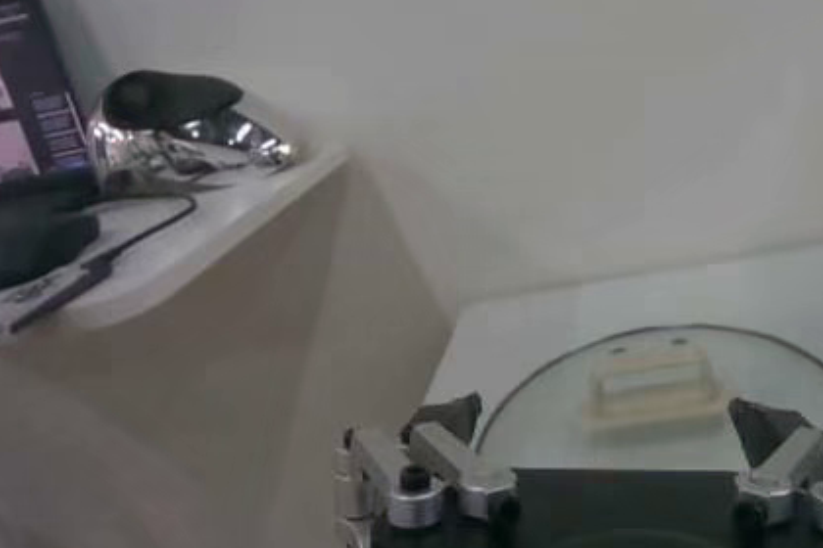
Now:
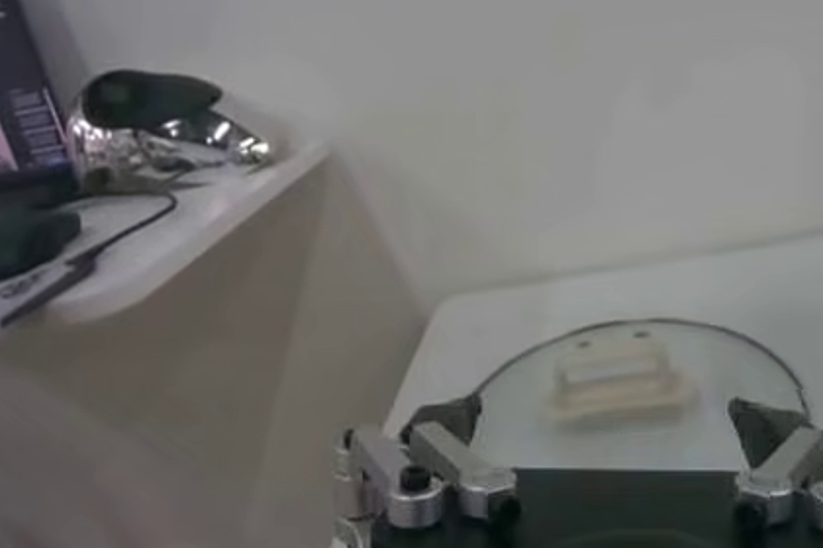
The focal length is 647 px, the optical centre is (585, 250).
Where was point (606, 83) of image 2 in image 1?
[638, 78]
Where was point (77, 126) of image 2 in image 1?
[97, 129]
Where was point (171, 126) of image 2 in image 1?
[192, 127]
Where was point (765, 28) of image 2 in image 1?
[805, 19]
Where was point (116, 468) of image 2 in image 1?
[138, 477]
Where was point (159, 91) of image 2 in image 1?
[180, 91]
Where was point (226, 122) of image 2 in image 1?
[247, 123]
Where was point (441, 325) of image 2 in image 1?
[468, 332]
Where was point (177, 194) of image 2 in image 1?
[197, 197]
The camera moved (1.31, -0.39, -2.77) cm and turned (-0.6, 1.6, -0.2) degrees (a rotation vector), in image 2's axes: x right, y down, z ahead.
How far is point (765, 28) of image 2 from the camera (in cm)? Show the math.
Same point in image 1: (805, 19)
Lens distortion: small
Corrected for the turn = (805, 19) rotated by (0.6, -1.6, 0.2) degrees = (787, 14)
Parallax in x = 787 − 765 = 22 px
Pixels from centre = 787 − 585 = 202 px
Depth = (focal length × move right − pixels from centre × move ahead) / parallax = (647 × 1.31 − 202 × (-2.77)) / 22 = (847.57 − (-559.54)) / 22 = 1407.11 / 22 = 64.0 cm
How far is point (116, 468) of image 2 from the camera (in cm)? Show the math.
Same point in image 1: (138, 477)
Lens distortion: small
Corrected for the turn = (138, 477) rotated by (0.6, -1.6, 0.2) degrees = (112, 472)
Parallax in x = 112 − 116 = -4 px, too small to triangulate
Depth by eye ≈ 87.8 cm
